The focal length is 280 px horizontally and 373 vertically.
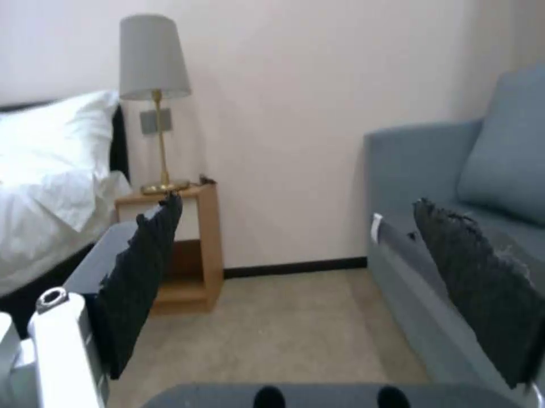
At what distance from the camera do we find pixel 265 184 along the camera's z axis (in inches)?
60.93

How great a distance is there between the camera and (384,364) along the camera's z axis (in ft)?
2.973

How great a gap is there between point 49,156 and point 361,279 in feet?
5.087

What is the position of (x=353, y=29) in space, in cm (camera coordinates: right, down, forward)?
(42.1, -68.8, 142.9)

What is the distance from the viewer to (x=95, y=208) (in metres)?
1.018

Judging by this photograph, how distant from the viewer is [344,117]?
4.861 ft

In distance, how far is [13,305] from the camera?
0.809 meters

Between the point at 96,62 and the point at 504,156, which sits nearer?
the point at 504,156

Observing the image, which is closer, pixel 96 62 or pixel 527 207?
pixel 527 207

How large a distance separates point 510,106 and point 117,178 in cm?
180.6

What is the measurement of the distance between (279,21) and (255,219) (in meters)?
0.810

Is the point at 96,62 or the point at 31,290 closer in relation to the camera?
the point at 31,290

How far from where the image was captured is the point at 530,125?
94.9cm

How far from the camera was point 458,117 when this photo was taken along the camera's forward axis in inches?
56.68

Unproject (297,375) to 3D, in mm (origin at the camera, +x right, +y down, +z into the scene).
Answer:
(81, 424, 906)

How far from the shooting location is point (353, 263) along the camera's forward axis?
1560mm

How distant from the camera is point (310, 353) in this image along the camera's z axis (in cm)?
98.9

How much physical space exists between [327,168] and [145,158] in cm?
103.1

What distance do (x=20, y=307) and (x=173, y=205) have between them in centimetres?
104.0

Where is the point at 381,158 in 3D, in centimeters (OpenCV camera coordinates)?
(53.3, -16.9, 134.9)

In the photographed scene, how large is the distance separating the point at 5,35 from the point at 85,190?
1.160m
